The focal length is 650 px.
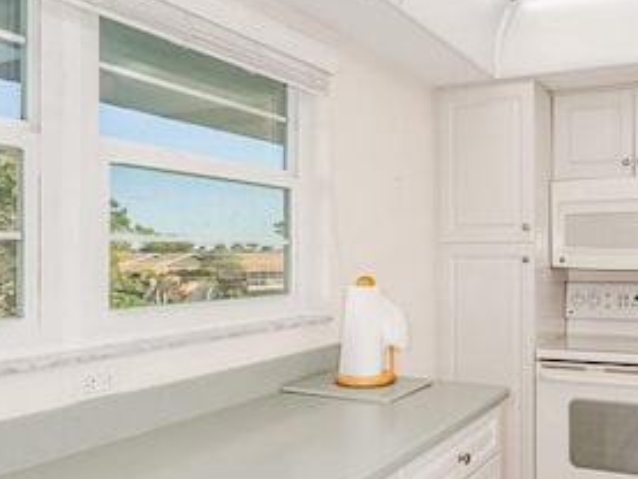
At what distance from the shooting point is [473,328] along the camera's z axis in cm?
291

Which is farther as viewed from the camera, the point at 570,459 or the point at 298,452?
the point at 570,459

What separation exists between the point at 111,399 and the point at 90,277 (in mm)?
290

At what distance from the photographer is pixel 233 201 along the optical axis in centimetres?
211

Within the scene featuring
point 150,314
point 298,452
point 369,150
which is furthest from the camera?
point 369,150

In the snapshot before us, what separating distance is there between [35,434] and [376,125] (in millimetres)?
1663

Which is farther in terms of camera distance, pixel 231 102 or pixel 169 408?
pixel 231 102

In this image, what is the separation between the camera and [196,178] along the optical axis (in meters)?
1.99

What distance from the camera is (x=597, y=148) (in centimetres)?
286

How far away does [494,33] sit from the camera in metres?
2.68

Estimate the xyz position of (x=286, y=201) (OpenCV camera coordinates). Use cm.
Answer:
(-9, -13, 229)

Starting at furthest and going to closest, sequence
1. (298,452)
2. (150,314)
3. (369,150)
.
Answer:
(369,150) > (150,314) > (298,452)

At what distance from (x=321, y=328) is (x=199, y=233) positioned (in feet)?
1.88

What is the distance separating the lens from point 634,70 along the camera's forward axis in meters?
2.57

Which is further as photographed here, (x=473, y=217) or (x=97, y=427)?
(x=473, y=217)

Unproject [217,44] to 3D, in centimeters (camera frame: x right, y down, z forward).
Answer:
(-26, -54, 191)

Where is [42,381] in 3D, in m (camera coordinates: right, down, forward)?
(-0.57, 0.30, 1.53)

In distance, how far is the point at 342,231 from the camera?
2420 millimetres

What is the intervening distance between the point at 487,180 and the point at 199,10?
156cm

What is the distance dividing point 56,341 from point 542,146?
217 cm

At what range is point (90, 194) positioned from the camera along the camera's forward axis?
5.50 ft

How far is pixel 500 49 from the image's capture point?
108 inches

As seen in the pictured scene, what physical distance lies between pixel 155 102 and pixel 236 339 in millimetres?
702
